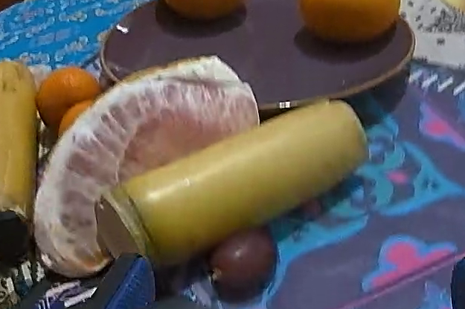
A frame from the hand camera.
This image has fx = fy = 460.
Scanning the image like a line of Arabic text, which would you come to first, the small dark fruit located at (x=245, y=258) or the peeled pomelo wedge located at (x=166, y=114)? Answer: the small dark fruit
Suppose someone exchanges the positions of the small dark fruit located at (x=245, y=258) and the peeled pomelo wedge; where would the peeled pomelo wedge sit relative to the small dark fruit located at (x=245, y=258) in the photo, left or right? Answer: right
Calling sorted(objects, key=lambda o: o.y) on pixel coordinates with y pointing down, which is first, the small dark fruit located at (x=245, y=258) or the peeled pomelo wedge? Answer: the peeled pomelo wedge
